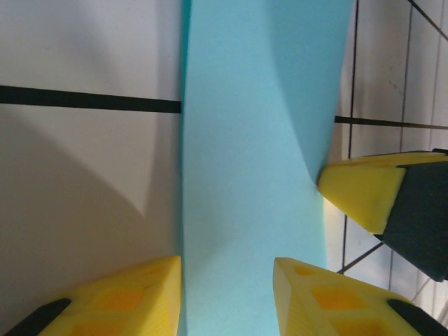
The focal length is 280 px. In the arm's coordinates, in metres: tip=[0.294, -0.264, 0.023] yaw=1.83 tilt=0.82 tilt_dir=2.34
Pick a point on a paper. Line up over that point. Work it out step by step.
Paper: at (251, 140)
Going straight down, the gripper lands at: (201, 258)
Error right in the picture ≈ 0.025 m
Error up in the picture ≈ 0.043 m
Picture right, in the arm's axes = (cos(yaw), sin(yaw)) = (cos(1.83), sin(1.83)) = (-0.256, 0.967)
Picture up, in the arm's axes = (-sin(yaw), cos(yaw)) = (-0.967, -0.256)
Move = error right * picture right + error up * picture up = 0.025 * (-0.256, 0.967) + 0.043 * (-0.967, -0.256) = (-0.048, 0.013) m
Goal = tip + move = (0.294, -0.264) + (-0.048, 0.013) = (0.246, -0.251) m
Length of the move = sqrt((-0.048)^2 + 0.013^2) = 0.050 m
Lined up already (within 0.02 m)? 0.050 >= 0.02, so no
